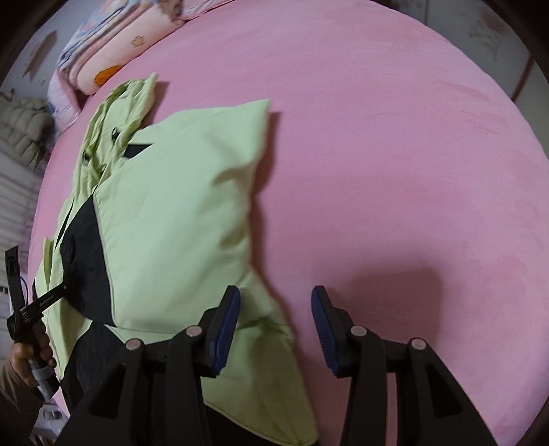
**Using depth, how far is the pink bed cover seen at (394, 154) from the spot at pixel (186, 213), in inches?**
6.7

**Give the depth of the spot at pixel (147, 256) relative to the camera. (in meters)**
0.154

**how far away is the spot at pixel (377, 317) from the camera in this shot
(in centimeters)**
11.9

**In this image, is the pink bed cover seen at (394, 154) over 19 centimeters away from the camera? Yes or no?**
no

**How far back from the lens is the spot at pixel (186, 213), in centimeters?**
14.8

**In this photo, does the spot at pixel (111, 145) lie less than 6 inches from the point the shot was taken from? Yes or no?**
no

